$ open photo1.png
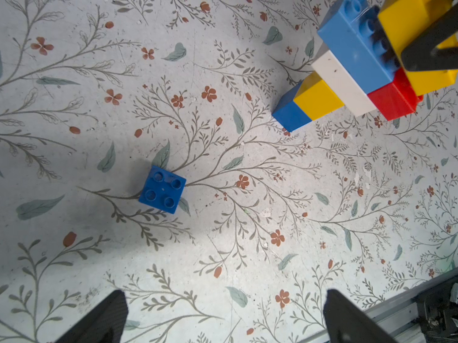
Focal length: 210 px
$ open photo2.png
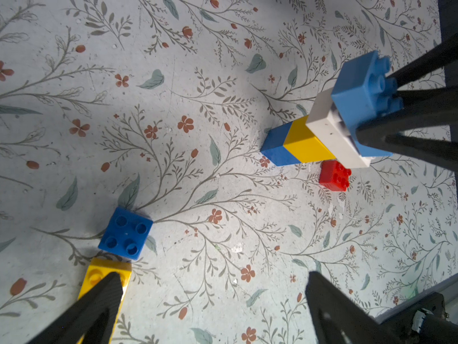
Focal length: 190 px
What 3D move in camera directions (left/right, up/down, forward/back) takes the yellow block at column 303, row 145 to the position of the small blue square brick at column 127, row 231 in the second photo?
Left: 15.4 cm, down: 6.8 cm and back: 2.6 cm
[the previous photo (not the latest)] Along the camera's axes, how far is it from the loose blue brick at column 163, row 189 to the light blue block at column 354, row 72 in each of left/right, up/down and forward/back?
Right: 15.2 cm, up: 8.5 cm and back: 1.7 cm
